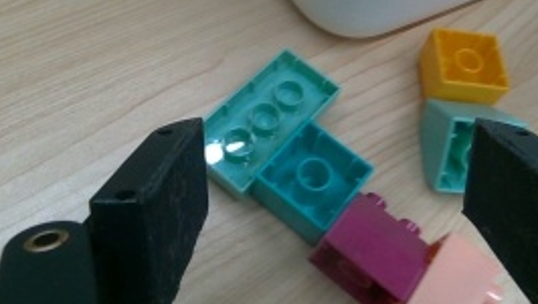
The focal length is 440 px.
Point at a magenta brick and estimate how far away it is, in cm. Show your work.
Location: (371, 254)
Edge pixels: (336, 223), (415, 286)
Size in pixels = √((415 - 336)² + (286 - 223)²) = 101 px
Physical size ≈ 3.1 cm
Distance from the camera = focal length · physical size / size in pixels = 440 · 3.1 / 101 = 13.5 cm
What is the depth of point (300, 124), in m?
0.18
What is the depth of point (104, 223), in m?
0.07
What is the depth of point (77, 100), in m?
0.18
